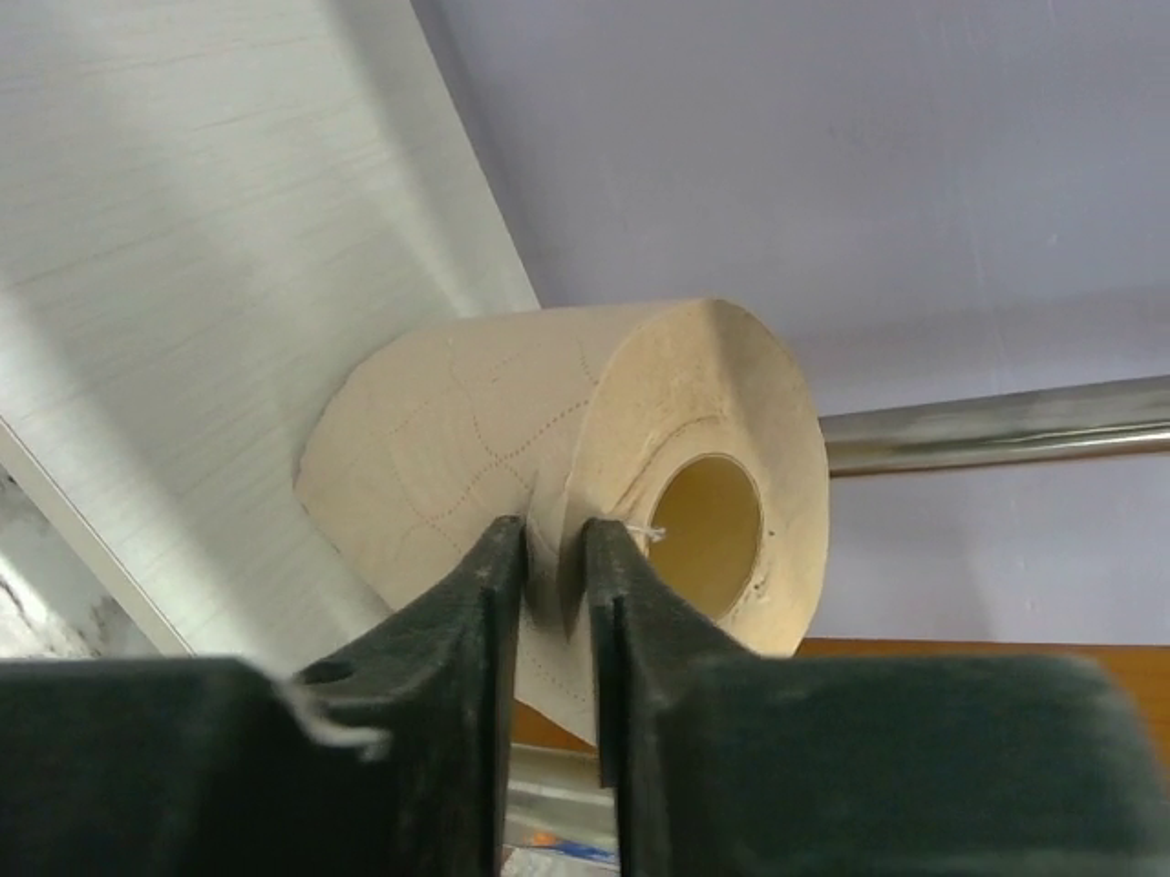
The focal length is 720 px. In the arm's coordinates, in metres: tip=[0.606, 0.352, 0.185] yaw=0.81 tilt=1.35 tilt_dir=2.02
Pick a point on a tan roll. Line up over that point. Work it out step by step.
Tan roll: at (551, 441)
Spot straight below the gripper: (412, 544)
Gap right in the image ≈ -0.009 m, ignoring height (the point only appears right of the landing spot because of the viewpoint)
Gap up in the image ≈ 0.017 m
Image right, in the arm's axes = (cos(yaw), sin(yaw)) = (cos(0.81), sin(0.81)) = (0.689, 0.724)
Image up, in the arm's axes = (-sin(yaw), cos(yaw)) = (-0.724, 0.689)
Move = gap right × image right + gap up × image up = -0.009 × (0.689, 0.724) + 0.017 × (-0.724, 0.689) = (-0.019, 0.005) m
Goal = tip + move = (0.606, 0.352) + (-0.019, 0.005) = (0.587, 0.357) m
Distance to move = √((-0.019)² + 0.005²) = 0.01965 m
Lined up before moving (within 0.02 m)? 0.01965 < 0.02, so yes
